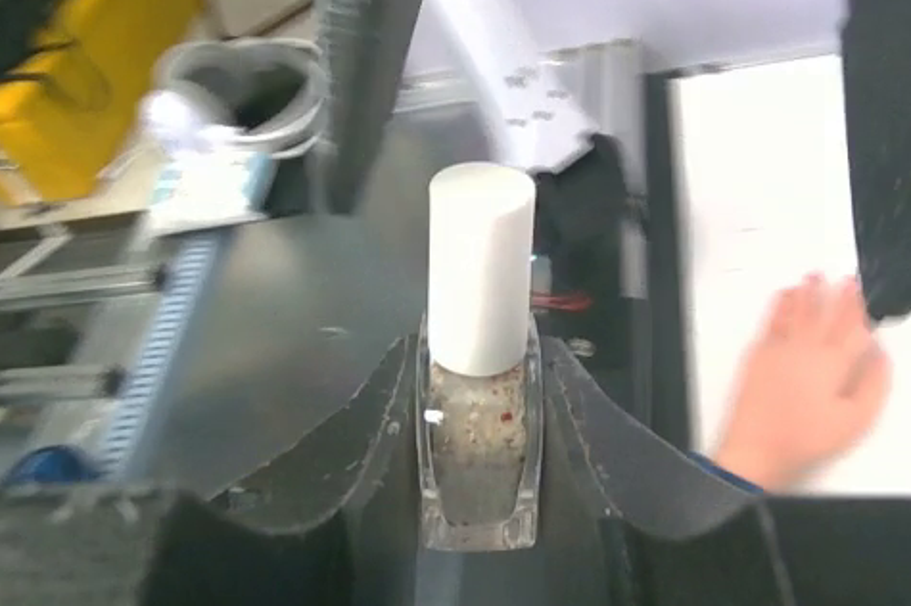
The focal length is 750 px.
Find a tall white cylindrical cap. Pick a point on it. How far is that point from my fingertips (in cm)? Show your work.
Where the fingertips would meet: pixel (482, 356), depth ≈ 14.9 cm
Tall white cylindrical cap: pixel (480, 240), depth ≈ 10.5 cm
Ahead = object depth - fingertip depth = 10.5 - 14.9 = -4.4 cm
Right of the fingertips ≈ 0.0 cm
Down from the fingertips ≈ -2.1 cm
Total distance = √(ahead² + right² + down²) = √((-4.4)² + 0.0² + (-2.1)²) = 4.9 cm
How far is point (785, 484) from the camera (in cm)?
47.7
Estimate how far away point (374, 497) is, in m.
0.080
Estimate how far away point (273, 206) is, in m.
0.795
